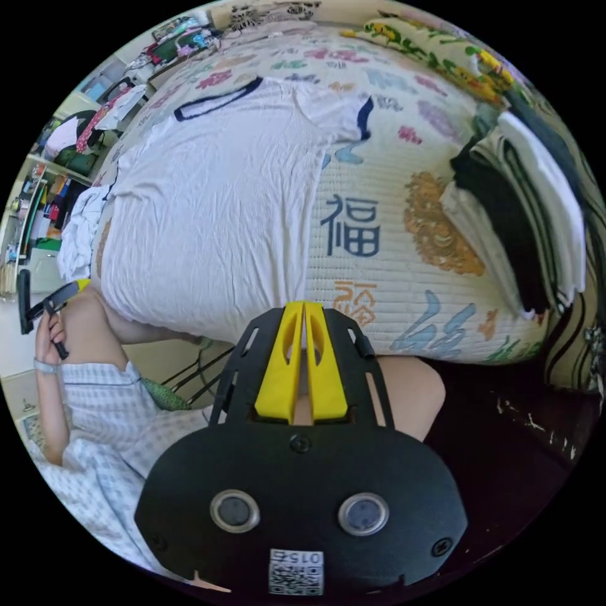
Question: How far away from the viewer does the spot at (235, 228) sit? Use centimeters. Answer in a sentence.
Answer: The range from the camera to the spot at (235, 228) is 22.7 cm.

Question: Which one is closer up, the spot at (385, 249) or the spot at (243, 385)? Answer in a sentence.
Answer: In this photo, of the spot at (385, 249) and the spot at (243, 385), the one closer to the camera is the spot at (243, 385).

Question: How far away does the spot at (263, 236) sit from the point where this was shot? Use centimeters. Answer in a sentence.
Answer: Relative to the camera, the spot at (263, 236) sits at a depth of 22.4 cm.

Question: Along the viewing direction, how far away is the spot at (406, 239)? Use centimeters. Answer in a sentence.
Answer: The spot at (406, 239) has a depth from the camera of 21.1 cm.

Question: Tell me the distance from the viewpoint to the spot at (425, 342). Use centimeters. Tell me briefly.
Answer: The depth at the spot at (425, 342) is 22.2 cm.

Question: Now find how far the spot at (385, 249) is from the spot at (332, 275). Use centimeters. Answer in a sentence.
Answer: Between the spot at (332, 275) and the spot at (385, 249), the distance is 8.0 cm.

